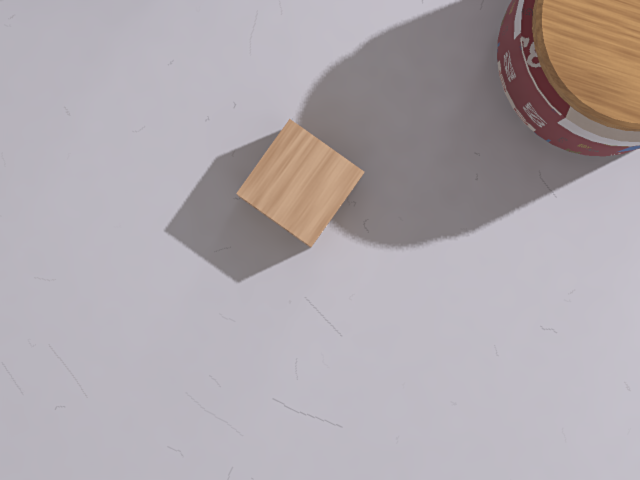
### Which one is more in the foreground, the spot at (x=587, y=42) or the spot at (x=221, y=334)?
The spot at (x=587, y=42).

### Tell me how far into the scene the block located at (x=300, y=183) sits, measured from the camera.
Approximately 30.5 inches.

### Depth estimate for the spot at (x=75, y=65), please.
Approximately 32.0 inches.

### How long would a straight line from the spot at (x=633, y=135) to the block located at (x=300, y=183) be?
Approximately 5.6 inches.

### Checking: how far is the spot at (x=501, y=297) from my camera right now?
Approximately 32.0 inches.

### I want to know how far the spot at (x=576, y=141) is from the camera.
Approximately 30.0 inches.

